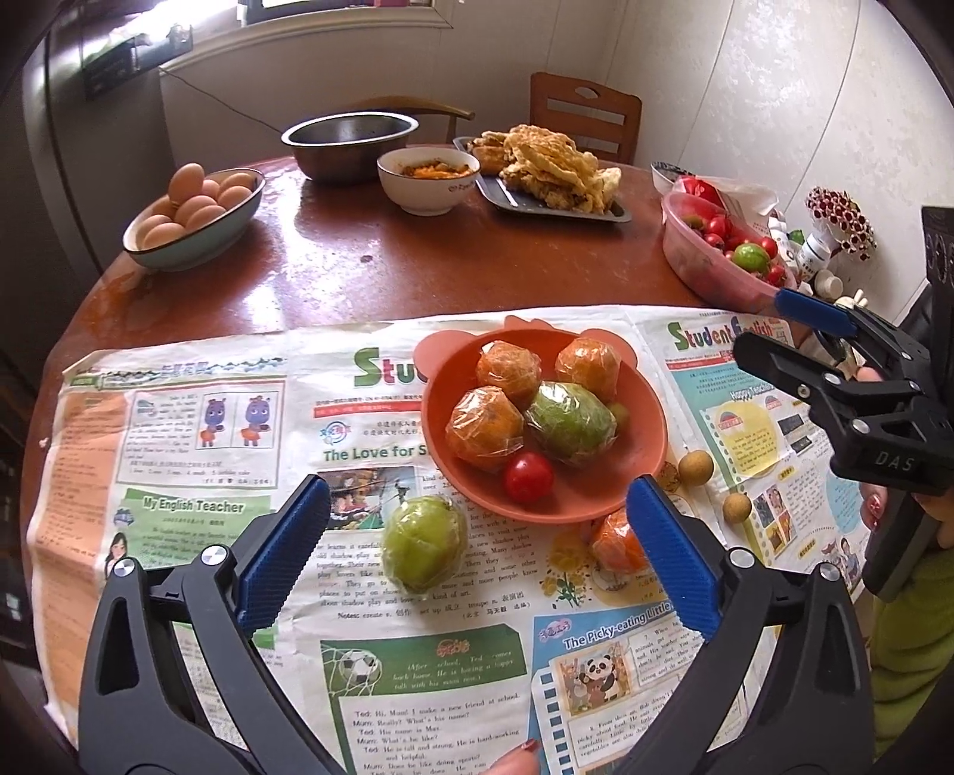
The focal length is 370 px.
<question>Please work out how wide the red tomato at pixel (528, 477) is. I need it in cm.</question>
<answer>2.9 cm</answer>
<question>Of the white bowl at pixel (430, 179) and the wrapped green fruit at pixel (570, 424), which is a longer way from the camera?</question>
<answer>The white bowl</answer>
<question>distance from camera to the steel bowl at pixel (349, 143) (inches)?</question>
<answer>13.5 in</answer>
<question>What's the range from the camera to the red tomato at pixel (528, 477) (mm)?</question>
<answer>189 mm</answer>
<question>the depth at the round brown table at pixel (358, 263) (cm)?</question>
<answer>31.9 cm</answer>
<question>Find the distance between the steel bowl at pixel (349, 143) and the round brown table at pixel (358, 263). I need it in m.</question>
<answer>0.170 m</answer>
